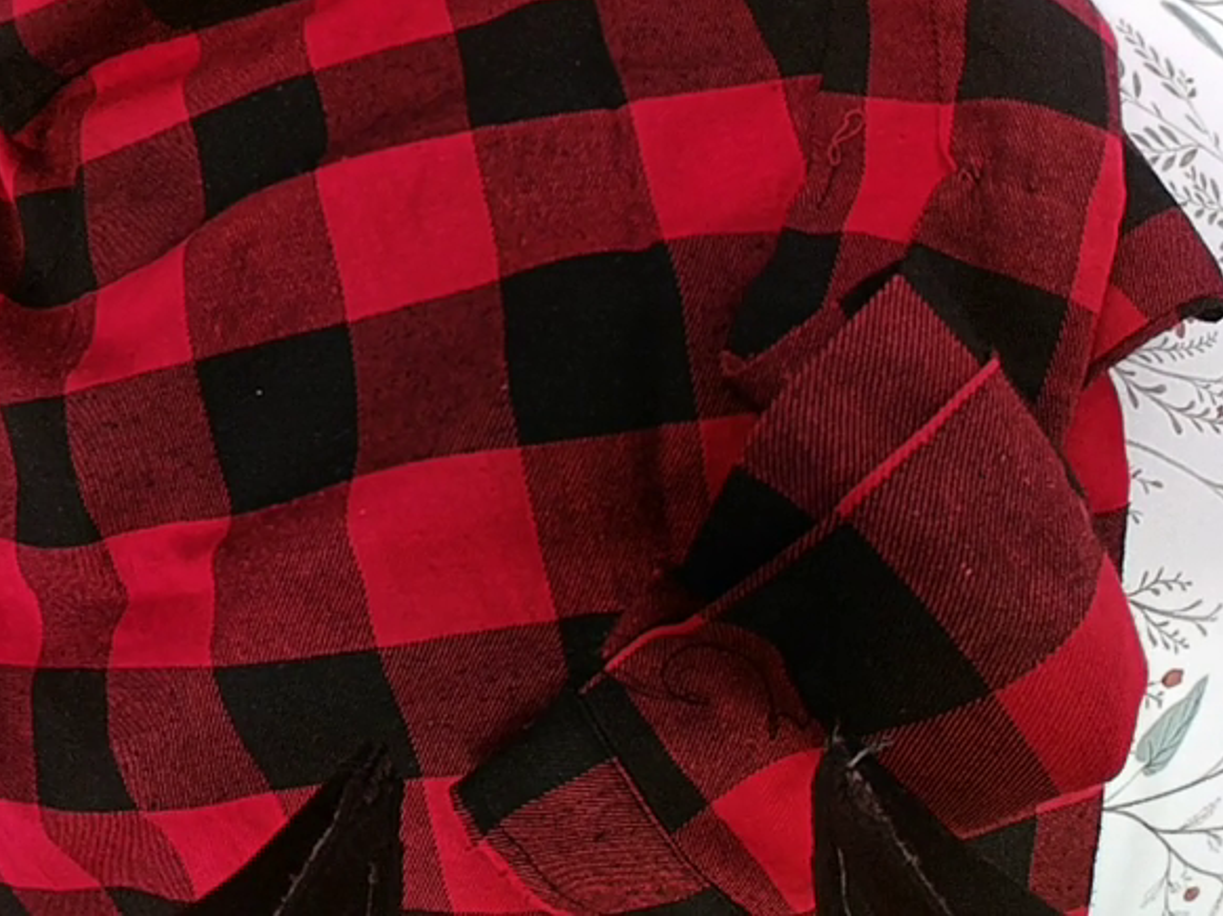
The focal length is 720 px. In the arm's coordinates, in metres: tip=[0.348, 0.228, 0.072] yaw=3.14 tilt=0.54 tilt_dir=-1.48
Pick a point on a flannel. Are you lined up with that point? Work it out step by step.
Flannel: pixel (520, 417)
Spot straight below the gripper: (619, 680)
Offset right in the picture ≈ -0.019 m
Offset up in the picture ≈ 0.056 m
Picture right, in the arm's axes = (cos(yaw), sin(yaw)) = (cos(3.14), sin(3.14)) = (-1.000, 0.002)
Picture up, in the arm's axes = (-sin(yaw), cos(yaw)) = (-0.002, -1.000)
Move = offset right × picture right + offset up × picture up = -0.019 × (-1.000, 0.002) + 0.056 × (-0.002, -1.000) = (0.019, -0.056) m
Goal = tip + move = (0.348, 0.228) + (0.019, -0.056) = (0.367, 0.172) m
Length of the move = √(0.019² + (-0.056)²) = 0.059 m
Lined up (within 0.02 m)? 0.059 ≥ 0.02, so no
